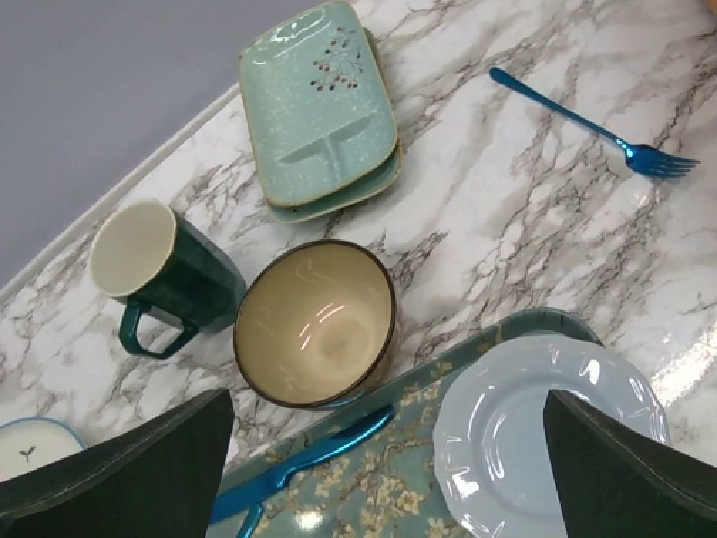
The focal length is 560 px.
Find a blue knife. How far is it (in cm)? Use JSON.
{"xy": [246, 497], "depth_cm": 43.1}
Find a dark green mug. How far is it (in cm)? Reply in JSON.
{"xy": [152, 262], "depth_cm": 41.3}
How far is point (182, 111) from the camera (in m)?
0.628
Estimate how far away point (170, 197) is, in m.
0.598
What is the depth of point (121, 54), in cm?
55.2
